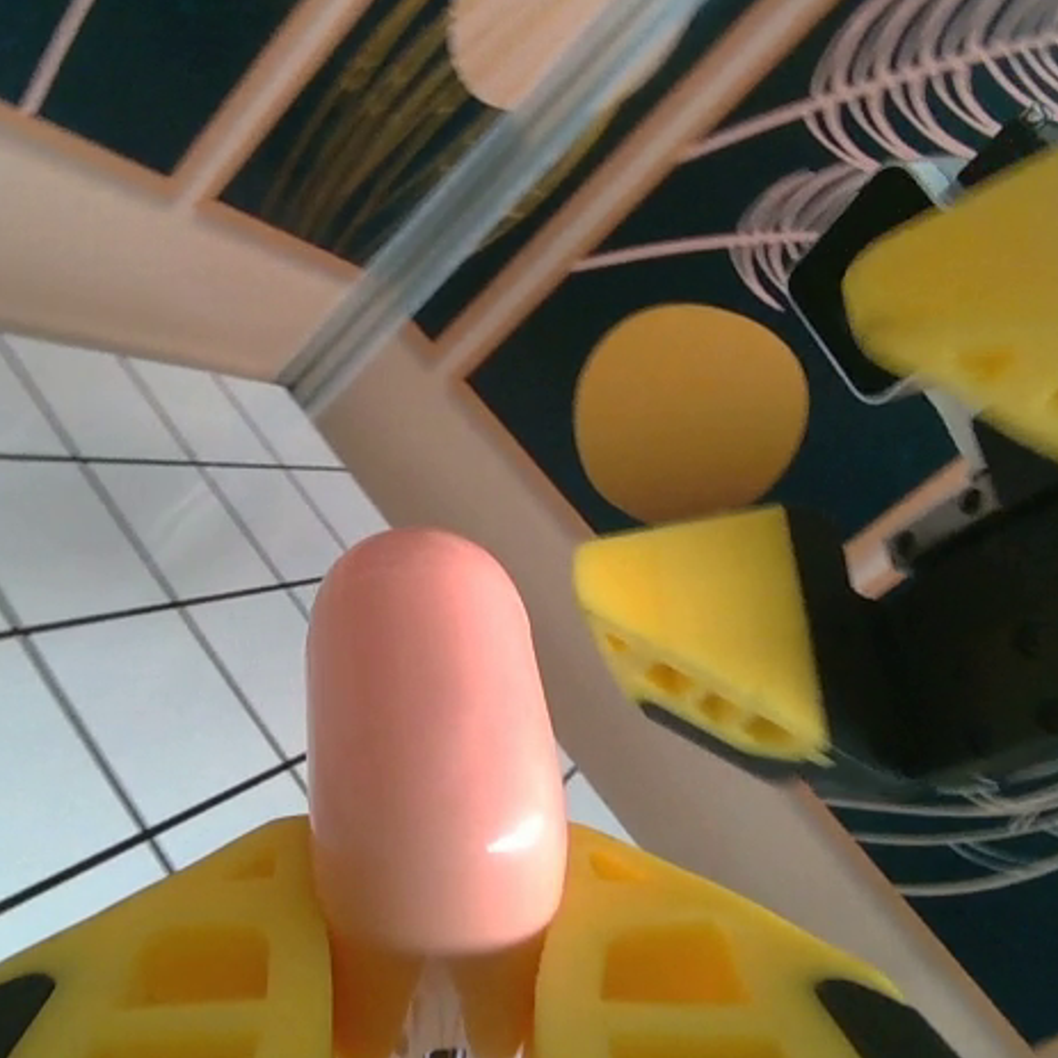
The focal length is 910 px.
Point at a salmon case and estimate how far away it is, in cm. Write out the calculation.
Pixel: (430, 725)
Opposite edges: (307, 747), (553, 738)
Size in the image = sqrt((553 - 307)^2 + (747 - 738)^2) = 246 px
Actual size ≈ 2.0 cm
Depth = focal length * actual size / size in the image = 910 * 2.0 / 246 = 7.4 cm
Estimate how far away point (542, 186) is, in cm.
75.0
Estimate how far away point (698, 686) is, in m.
0.191
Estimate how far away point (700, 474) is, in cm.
71.1
